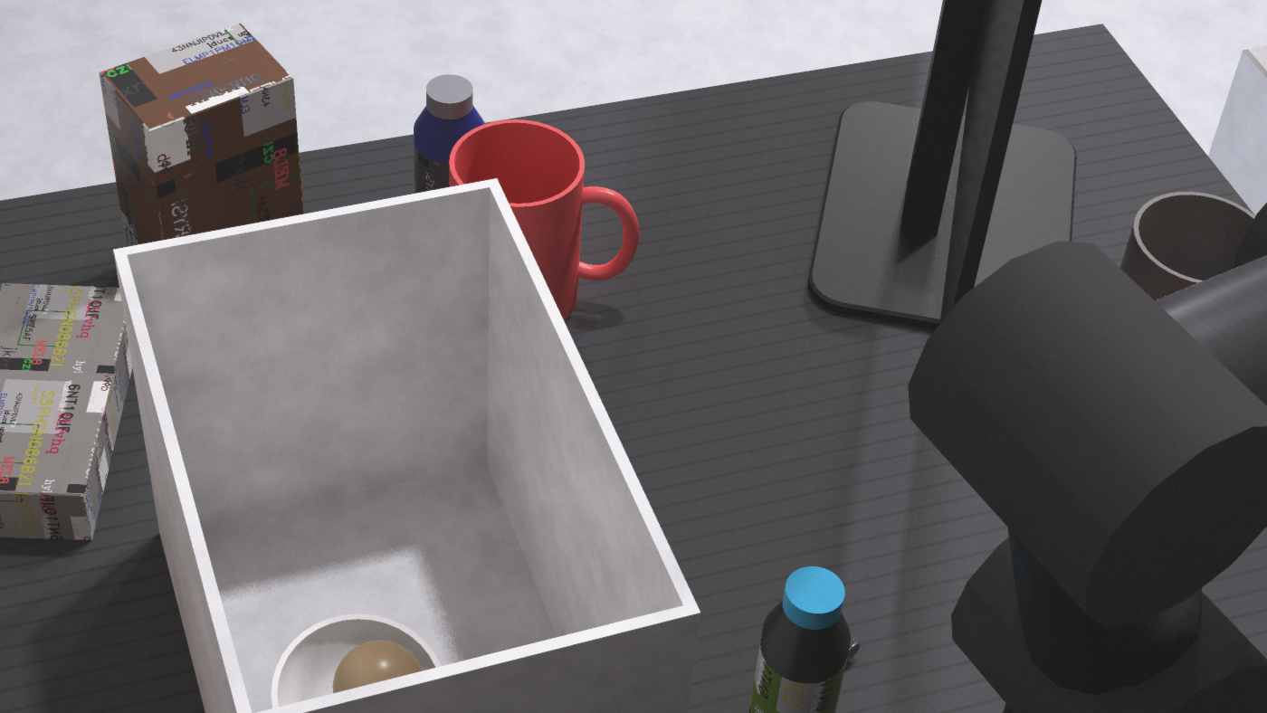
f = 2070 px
**Estimate, in the real 3D scene, the distance from pixel (11, 461) to pixel (883, 82). Roughly is fine. Answer in a sentence.**
The distance of pixel (11, 461) from pixel (883, 82) is about 0.7 m.

**Estimate, in the real 3D scene, the distance from the box at pixel (203, 137) to the monitor at pixel (911, 212). Roughly is fine. Answer in a sentence.**
The distance of the box at pixel (203, 137) from the monitor at pixel (911, 212) is about 0.5 m.

**Estimate, in the real 3D scene, the distance from pixel (219, 426) to pixel (670, 441). Roughly is fine. Answer in a sentence.**
The distance of pixel (219, 426) from pixel (670, 441) is about 0.3 m.

**Estimate, in the real 3D scene, the distance from the bottle at pixel (803, 647) to pixel (922, 154). Roughly is fine. Answer in a sentence.**
The distance of the bottle at pixel (803, 647) from pixel (922, 154) is about 0.4 m.

**Estimate, in the real 3D scene, the distance from pixel (680, 42) to pixel (546, 309). Roughly is fine. Answer in a sentence.**
The distance of pixel (680, 42) from pixel (546, 309) is about 2.1 m.

**what is distance of pixel (922, 154) to the camera
Roughly is fine. Answer in a sentence.**
From the lens, pixel (922, 154) is about 1.4 m away.

